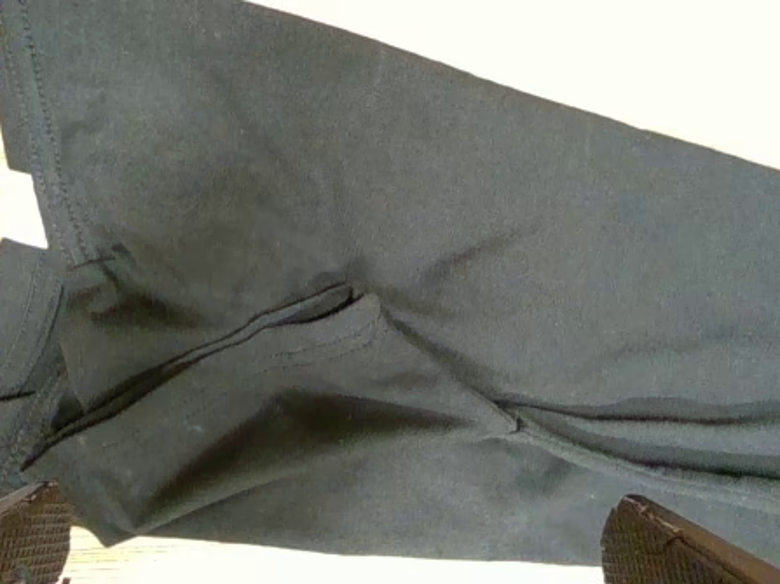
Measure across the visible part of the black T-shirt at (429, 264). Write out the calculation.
Actual size ≈ 21.7 cm
Edge pixels: (415, 554), (439, 65)
Apparent size = √((439 − 415)² + (554 − 65)²) = 490 px
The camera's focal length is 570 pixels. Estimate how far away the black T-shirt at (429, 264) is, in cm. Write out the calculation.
Depth = focal length × actual size ÷ apparent size = 570 × 21.7 ÷ 490 = 25.2 cm
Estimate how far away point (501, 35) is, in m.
0.229
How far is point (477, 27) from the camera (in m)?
0.228
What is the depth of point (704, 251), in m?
0.248
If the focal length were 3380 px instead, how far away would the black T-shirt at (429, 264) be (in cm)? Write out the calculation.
Depth = focal length × actual size ÷ apparent size = 3380 × 21.7 ÷ 490 = 149.7 cm
